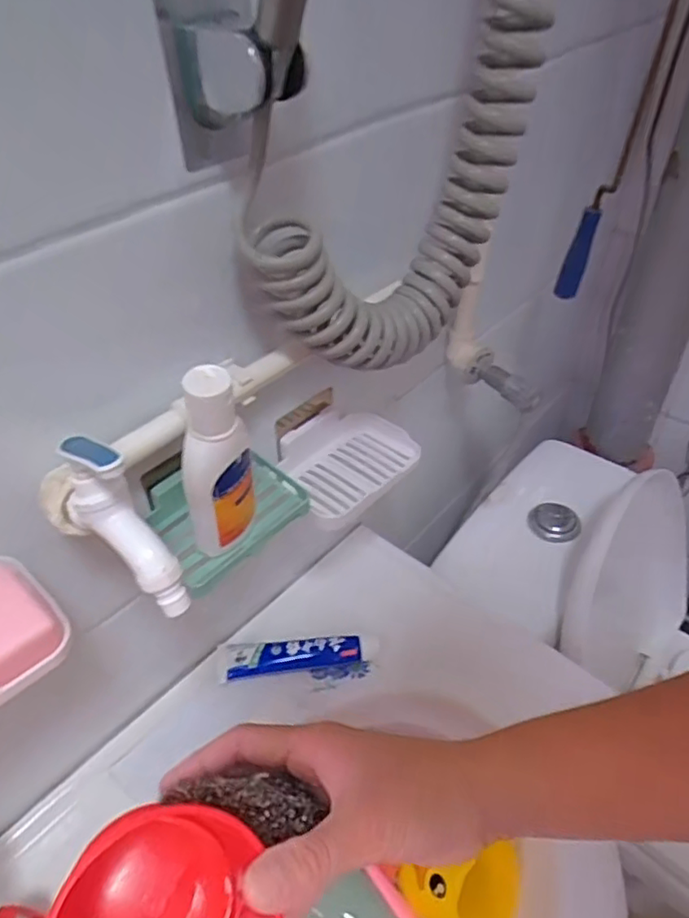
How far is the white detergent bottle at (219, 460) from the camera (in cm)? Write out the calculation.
Edge pixels: (203, 364), (222, 551)
Actual size ≈ 12.9 cm
Size in the image = sqrt((222 - 203)^2 + (551 - 364)^2) = 188 px
Focal length ≈ 620 px
Depth = focal length * actual size / size in the image = 620 * 12.9 / 188 = 42.5 cm
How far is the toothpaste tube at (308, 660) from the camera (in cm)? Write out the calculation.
Edge pixels: (220, 660), (377, 653)
Actual size ≈ 16.5 cm
Size in the image = sqrt((377 - 220)^2 + (660 - 653)^2) = 157 px
Depth = focal length * actual size / size in the image = 620 * 16.5 / 157 = 65.2 cm
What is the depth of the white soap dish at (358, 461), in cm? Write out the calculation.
Edge pixels: (312, 515), (403, 429)
Actual size ≈ 12.0 cm
Size in the image = sqrt((403 - 312)^2 + (515 - 429)^2) = 125 px
Depth = focal length * actual size / size in the image = 620 * 12.0 / 125 = 59.5 cm
